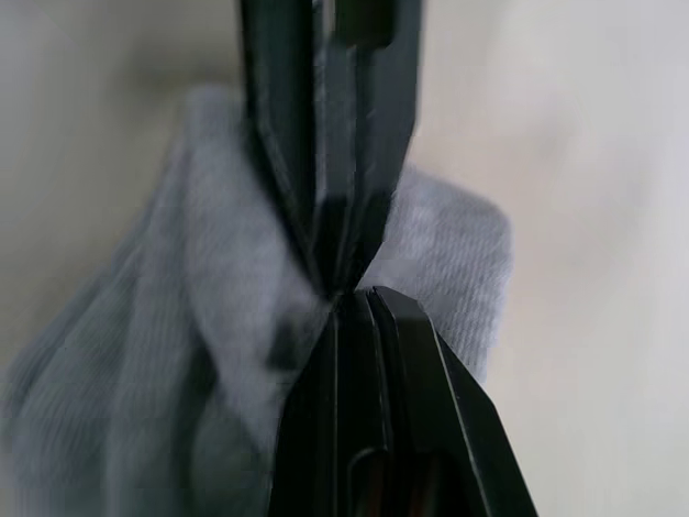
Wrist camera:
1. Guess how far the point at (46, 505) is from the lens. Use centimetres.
Around 7.5 centimetres.
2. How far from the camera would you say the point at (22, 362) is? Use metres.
Roughly 0.077 metres.
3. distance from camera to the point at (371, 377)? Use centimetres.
Roughly 6.4 centimetres.
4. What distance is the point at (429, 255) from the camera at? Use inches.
3.9 inches from the camera.
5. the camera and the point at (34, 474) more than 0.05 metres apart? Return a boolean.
true
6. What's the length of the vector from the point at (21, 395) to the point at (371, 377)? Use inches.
The distance is about 2.5 inches.
